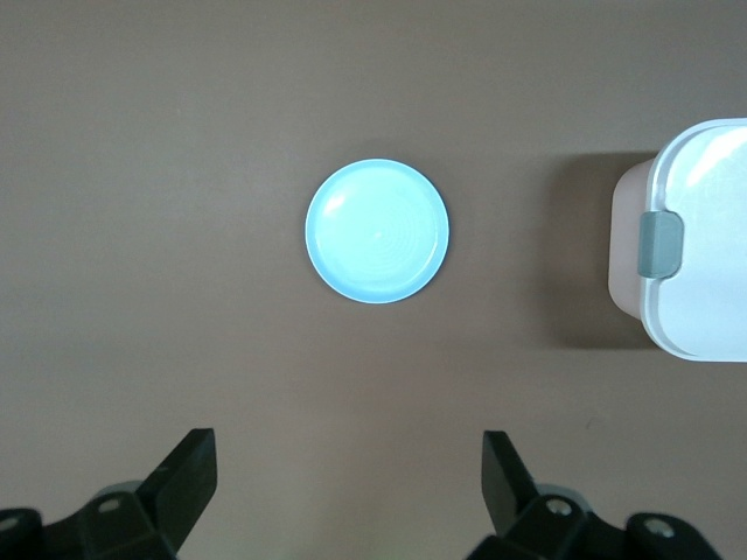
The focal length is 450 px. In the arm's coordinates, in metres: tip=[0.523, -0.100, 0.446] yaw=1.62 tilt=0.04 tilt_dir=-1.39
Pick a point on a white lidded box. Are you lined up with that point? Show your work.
White lidded box: pixel (700, 232)
Going straight down, the gripper lands at: (382, 301)
Error right in the image ≈ 0.316 m
Error up in the image ≈ 0.080 m
Image right, in the arm's axes = (cos(yaw), sin(yaw)) = (cos(1.62), sin(1.62)) = (-0.049, 0.999)
Image up, in the arm's axes = (-sin(yaw), cos(yaw)) = (-0.999, -0.049)
Move = error right · image right + error up · image up = 0.316 · (-0.049, 0.999) + 0.080 · (-0.999, -0.049) = (-0.095, 0.312) m
Target = tip + move = (0.523, -0.100) + (-0.095, 0.312) = (0.428, 0.212) m
Length of the move = √((-0.095)² + 0.312²) = 0.326 m
Lined up (within 0.02 m)? 0.326 ≥ 0.02, so no
